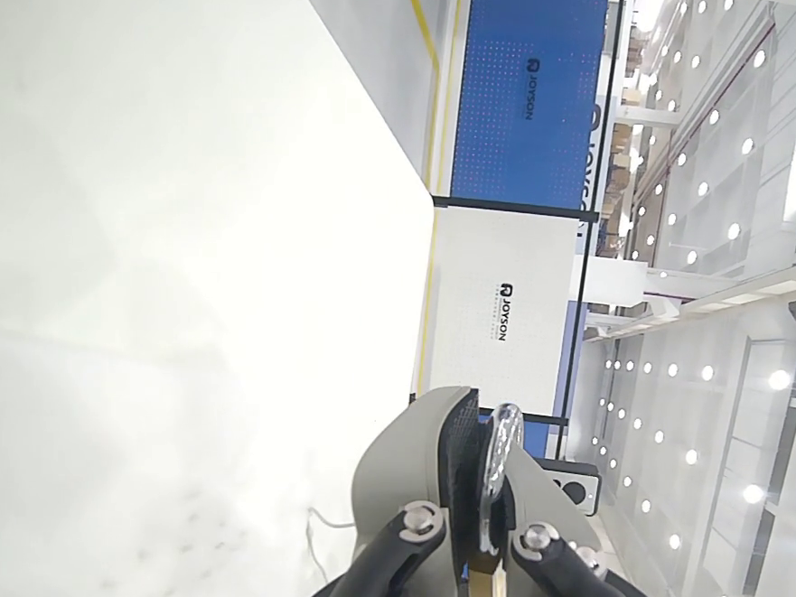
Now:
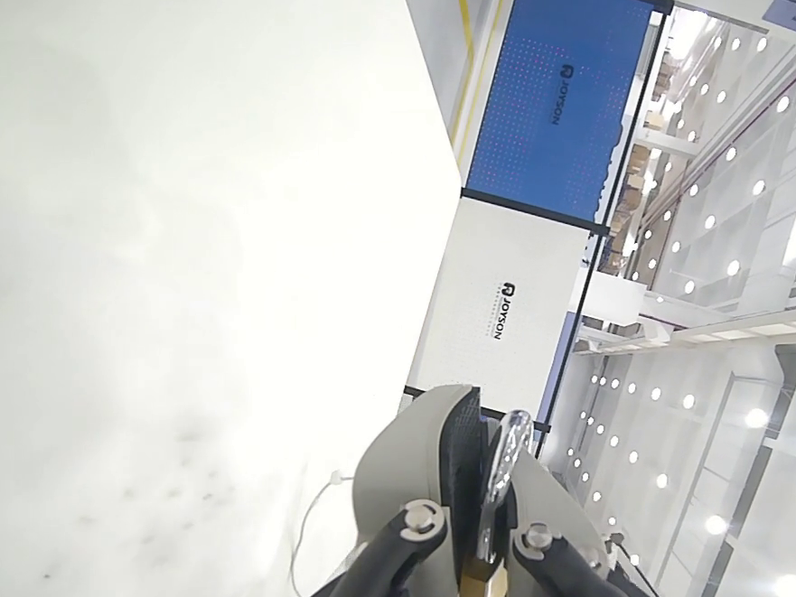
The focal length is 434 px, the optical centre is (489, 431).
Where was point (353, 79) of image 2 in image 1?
[298, 132]
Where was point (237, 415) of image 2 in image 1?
[236, 465]
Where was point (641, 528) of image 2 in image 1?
[677, 507]
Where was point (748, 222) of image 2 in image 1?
[742, 183]
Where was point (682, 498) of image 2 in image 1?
[715, 471]
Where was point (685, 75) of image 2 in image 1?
[655, 46]
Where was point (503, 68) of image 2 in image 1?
[470, 72]
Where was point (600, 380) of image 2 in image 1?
[614, 365]
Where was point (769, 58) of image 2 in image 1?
[738, 15]
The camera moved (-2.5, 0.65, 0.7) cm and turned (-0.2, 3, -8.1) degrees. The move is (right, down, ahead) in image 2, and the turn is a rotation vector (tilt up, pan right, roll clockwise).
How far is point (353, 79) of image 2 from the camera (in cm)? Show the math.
Match in image 1: (298, 132)
Lens distortion: too large to triangulate
Depth by eye ≈ 25.3 cm
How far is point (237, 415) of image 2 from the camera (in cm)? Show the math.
Match in image 1: (236, 465)
Lens distortion: small
Without the rotation = (236, 465) rotated by (0.2, -3, 8.1) degrees = (202, 426)
Disparity in x = 202 - 237 = -35 px
Pixels from centre = 202 - 489 = -287 px
Depth = (focal length × move right - pixels from centre × move ahead) / disparity = (434 × (-2.5) - (-287) × 0.7) / (-35) = (-1085 - (-200.9)) / (-35) = -884.1 / (-35) = 25.3 cm
